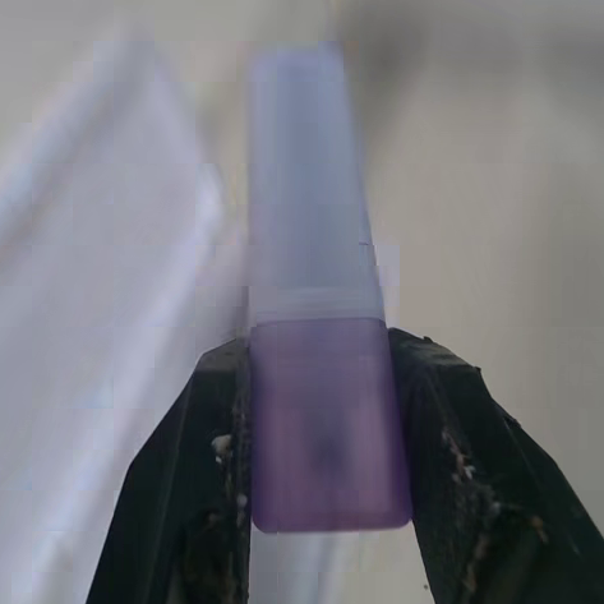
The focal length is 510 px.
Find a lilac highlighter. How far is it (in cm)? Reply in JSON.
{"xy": [330, 471], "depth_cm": 7.9}
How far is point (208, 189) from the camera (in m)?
0.265
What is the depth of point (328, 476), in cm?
7.9
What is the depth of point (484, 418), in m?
0.067
